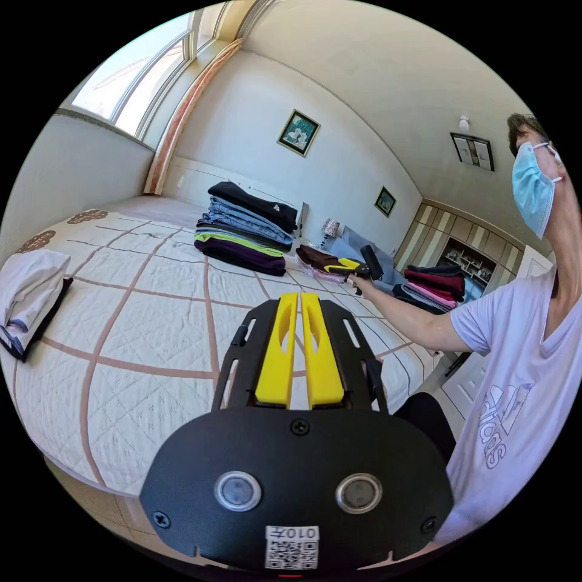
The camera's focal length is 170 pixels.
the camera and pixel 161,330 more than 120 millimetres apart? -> Yep.
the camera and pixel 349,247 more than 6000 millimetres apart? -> Nope.
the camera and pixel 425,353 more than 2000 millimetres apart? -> Nope.
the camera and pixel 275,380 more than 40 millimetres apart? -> Yep.
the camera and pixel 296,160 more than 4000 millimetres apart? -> Nope.
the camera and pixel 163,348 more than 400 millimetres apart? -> Nope.
